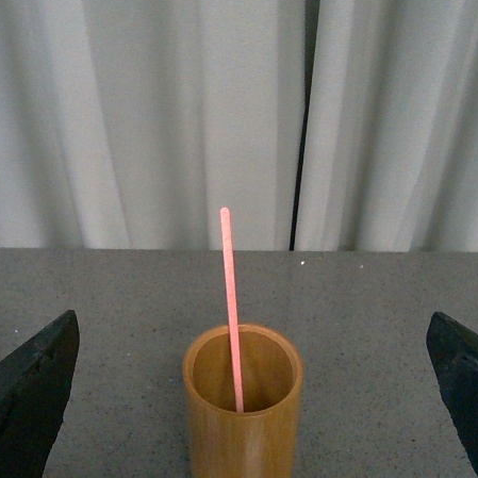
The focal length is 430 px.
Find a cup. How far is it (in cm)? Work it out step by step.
Position in the image: (250, 443)
Opposite edges: (187, 400), (299, 400)
Apparent span = 299 − 187 = 112 px
Actual span ≈ 7.1 cm
Distance = focal length × actual span ÷ apparent span = 430 × 7.1 ÷ 112 = 27.3 cm
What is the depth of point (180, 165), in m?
0.61
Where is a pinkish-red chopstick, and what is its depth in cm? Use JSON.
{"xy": [227, 237], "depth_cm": 30.4}
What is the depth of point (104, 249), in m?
0.65
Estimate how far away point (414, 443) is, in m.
0.37
